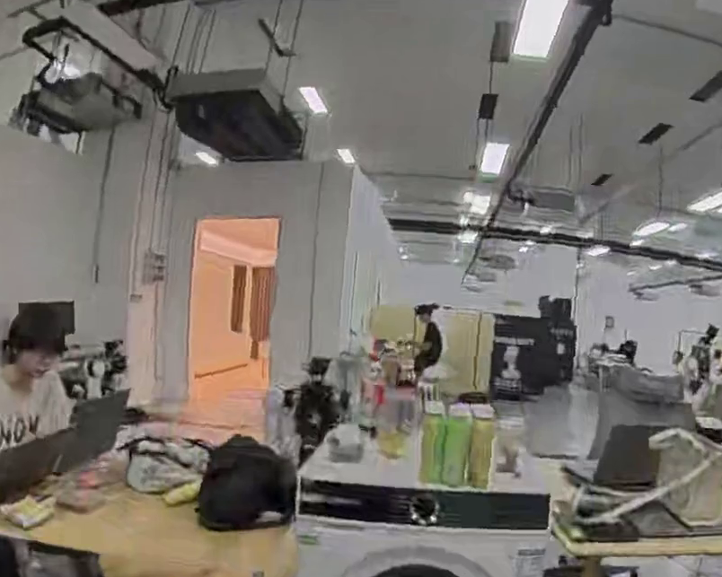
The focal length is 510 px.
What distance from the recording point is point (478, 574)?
39.15 inches

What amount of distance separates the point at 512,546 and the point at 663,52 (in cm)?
700.5

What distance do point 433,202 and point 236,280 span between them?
3.400 meters

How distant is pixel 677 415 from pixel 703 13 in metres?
5.351

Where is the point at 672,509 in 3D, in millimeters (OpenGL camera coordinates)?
(737, -501, -971)

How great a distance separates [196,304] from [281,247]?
4.230ft

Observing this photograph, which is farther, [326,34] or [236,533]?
[326,34]

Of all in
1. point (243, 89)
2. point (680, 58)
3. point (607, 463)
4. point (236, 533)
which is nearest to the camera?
point (236, 533)

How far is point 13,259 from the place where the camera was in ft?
15.468

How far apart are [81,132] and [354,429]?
6033 millimetres

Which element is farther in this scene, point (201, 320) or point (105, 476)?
point (201, 320)

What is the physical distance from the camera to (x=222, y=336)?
262.26 inches

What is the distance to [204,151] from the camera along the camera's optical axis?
6.460 metres

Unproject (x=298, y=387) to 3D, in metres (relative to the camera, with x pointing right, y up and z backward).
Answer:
(-0.307, -0.466, -2.434)

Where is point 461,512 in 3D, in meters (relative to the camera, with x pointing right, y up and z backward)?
(0.210, -0.481, -1.009)

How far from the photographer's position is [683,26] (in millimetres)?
4994

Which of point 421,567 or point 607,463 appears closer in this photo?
point 421,567

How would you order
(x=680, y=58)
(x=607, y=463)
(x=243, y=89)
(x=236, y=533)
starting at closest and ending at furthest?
(x=236, y=533) < (x=607, y=463) < (x=243, y=89) < (x=680, y=58)

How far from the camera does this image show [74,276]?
5.563m

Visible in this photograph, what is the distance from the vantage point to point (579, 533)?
97.3cm

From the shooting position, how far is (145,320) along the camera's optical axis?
19.441ft

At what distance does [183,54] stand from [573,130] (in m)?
5.975

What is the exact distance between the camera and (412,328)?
7.028 metres
